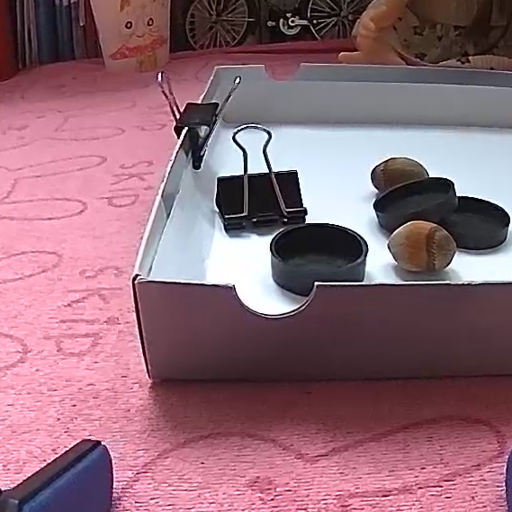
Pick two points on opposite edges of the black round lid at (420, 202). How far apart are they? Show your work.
Actual size ≈ 3.4 cm
Edges: (375, 212), (456, 195)
Size in pixels = √((456 - 375)² + (212 - 195)²) = 83 px
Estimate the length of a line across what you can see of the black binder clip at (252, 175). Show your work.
Actual size ≈ 3.3 cm
Edges: (217, 180), (296, 171)
Size in pixels = √((296 - 217)² + (180 - 171)²) = 80 px
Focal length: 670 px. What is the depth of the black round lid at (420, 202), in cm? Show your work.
Depth = focal length × actual size / size in pixels = 670 × 3.4 / 83 = 27.4 cm
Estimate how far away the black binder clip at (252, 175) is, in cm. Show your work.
Depth = focal length × actual size / size in pixels = 670 × 3.3 / 80 = 27.6 cm
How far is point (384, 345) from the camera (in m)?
0.189
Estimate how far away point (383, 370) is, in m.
0.193
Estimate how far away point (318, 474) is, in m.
0.165
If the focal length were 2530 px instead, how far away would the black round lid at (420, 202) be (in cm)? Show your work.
Depth = focal length × actual size / size in pixels = 2530 × 3.4 / 83 = 103.6 cm
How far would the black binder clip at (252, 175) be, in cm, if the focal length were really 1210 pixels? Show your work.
Depth = focal length × actual size / size in pixels = 1210 × 3.3 / 80 = 49.9 cm
